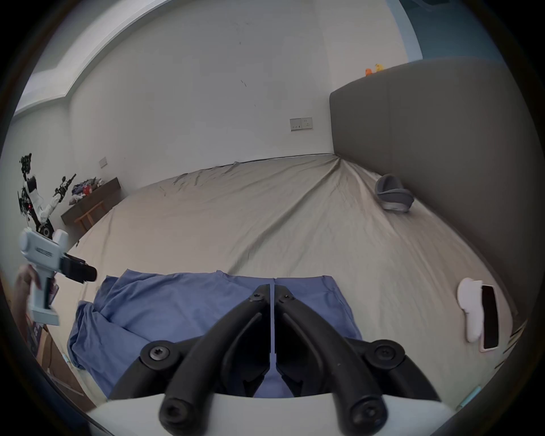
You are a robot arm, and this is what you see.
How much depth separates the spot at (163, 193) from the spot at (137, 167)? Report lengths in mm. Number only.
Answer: 282
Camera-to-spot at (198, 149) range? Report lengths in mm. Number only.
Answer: 1176
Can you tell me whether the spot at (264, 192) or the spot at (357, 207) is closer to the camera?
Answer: spot at (357, 207)
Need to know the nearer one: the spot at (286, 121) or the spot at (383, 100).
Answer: spot at (383, 100)
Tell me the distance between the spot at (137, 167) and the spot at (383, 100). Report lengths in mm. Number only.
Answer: 1963
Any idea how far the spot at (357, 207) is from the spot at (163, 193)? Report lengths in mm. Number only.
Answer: 1105
